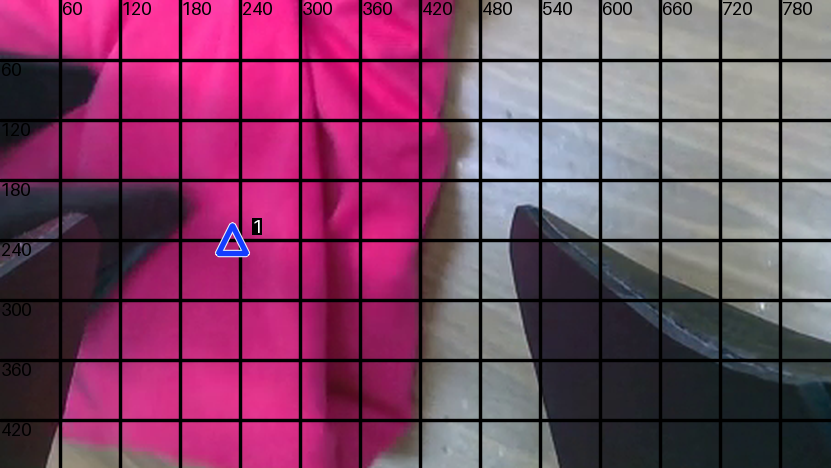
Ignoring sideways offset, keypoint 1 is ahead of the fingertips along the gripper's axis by 1.5 inches.
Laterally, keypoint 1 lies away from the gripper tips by 0.9 inches to the left.
